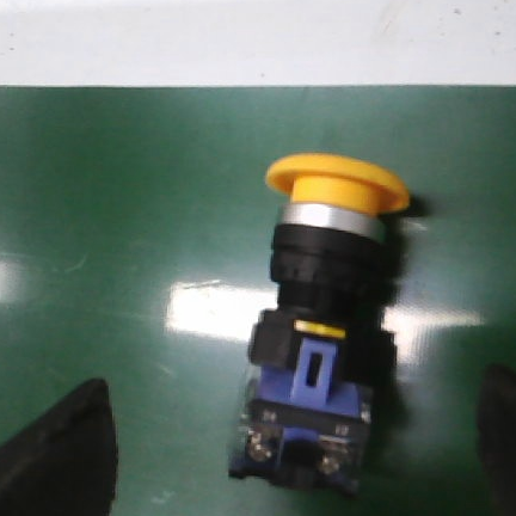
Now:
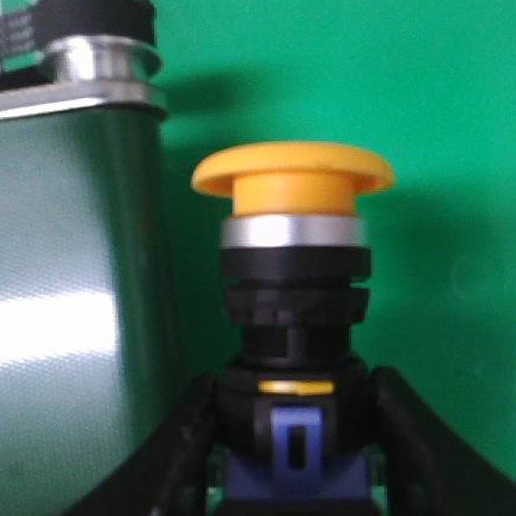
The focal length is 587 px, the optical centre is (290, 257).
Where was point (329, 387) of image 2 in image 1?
moved
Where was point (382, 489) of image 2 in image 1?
on the gripper
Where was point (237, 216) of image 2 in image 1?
moved
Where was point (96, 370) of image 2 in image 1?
out of view
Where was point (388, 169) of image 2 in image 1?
moved
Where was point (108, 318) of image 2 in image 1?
out of view
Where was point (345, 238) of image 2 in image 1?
moved
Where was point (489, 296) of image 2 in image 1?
out of view
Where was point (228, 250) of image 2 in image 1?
moved
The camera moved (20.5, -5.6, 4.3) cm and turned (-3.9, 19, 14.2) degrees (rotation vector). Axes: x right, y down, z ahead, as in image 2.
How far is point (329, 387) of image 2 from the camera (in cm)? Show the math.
Same point in image 1: it moved, so can't triangulate
Estimated depth ≈ 9.6 cm
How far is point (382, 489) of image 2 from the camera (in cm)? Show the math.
Same point in image 1: it moves with the camera, so can't triangulate
Estimated depth ≈ 7.4 cm
